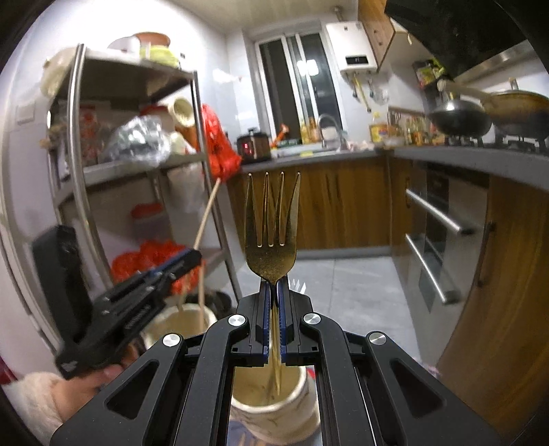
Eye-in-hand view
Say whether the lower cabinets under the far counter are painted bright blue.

No, they are brown.

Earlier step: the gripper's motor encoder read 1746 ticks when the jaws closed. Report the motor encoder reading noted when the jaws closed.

The encoder read 1746 ticks when the jaws closed.

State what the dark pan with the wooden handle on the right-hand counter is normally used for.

Frying or cooking food.

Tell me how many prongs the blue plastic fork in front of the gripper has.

The fork in front of the gripper is gold-coloured and looks metallic, not blue plastic, and it has four prongs.

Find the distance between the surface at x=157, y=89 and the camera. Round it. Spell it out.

sixty-eight centimetres

